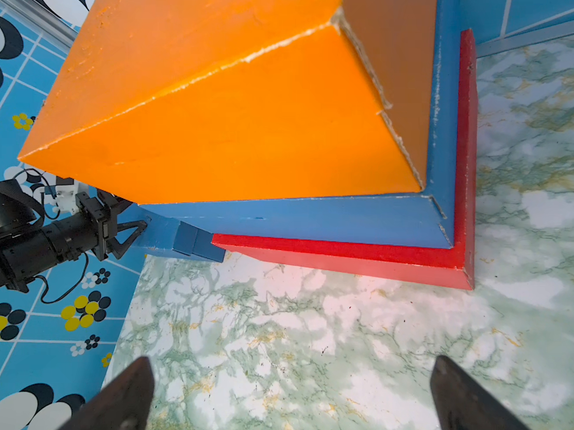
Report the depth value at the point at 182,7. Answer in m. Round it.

0.15m

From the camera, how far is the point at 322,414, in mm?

384mm

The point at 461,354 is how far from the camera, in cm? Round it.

33cm

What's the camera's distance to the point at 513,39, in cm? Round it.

41cm

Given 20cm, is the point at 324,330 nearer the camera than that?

no

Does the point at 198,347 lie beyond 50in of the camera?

no

